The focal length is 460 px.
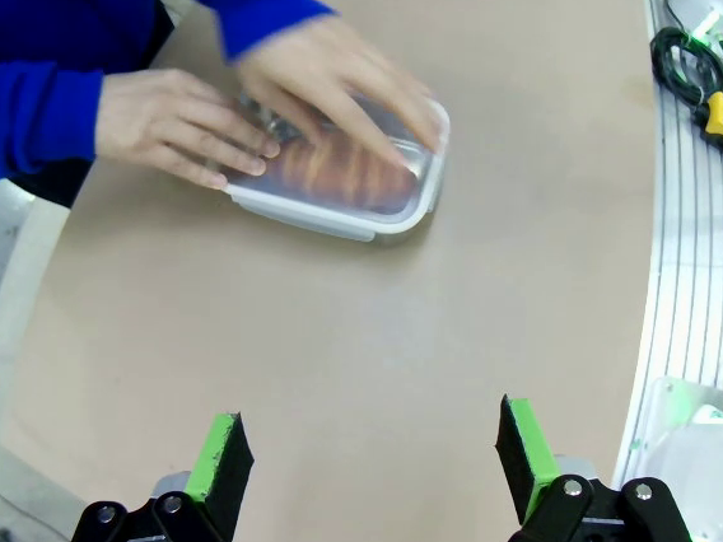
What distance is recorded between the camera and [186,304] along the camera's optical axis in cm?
40.3

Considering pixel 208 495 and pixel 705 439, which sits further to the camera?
pixel 705 439

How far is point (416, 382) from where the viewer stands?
37.3cm

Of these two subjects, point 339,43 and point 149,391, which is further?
point 149,391

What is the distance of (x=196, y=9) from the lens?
521 millimetres

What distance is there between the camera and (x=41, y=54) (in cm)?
34.7

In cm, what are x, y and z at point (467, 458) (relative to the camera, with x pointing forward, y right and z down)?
(35.3, 8.8, 15.4)

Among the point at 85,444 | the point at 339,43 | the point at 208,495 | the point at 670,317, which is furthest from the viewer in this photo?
the point at 670,317

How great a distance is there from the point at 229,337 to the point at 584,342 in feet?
1.03

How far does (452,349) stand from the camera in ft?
1.25

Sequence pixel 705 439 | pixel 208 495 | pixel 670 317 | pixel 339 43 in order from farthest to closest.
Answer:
pixel 670 317 → pixel 705 439 → pixel 339 43 → pixel 208 495

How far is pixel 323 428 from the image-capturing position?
1.201ft

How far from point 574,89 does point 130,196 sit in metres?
0.50

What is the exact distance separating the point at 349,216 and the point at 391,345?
0.11 metres

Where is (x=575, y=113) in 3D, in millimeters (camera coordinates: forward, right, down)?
(445, 231, -171)

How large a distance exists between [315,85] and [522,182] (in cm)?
22.1

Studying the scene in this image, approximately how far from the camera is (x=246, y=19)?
1.012 ft

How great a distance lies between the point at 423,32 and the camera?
0.48 metres

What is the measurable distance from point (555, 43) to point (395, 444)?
47.6 centimetres

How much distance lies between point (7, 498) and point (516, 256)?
1.91 metres

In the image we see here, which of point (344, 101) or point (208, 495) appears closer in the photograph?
point (208, 495)

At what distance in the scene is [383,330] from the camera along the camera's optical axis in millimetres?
387

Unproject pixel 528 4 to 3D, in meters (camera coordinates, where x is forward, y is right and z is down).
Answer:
(0.497, 0.212, -0.341)
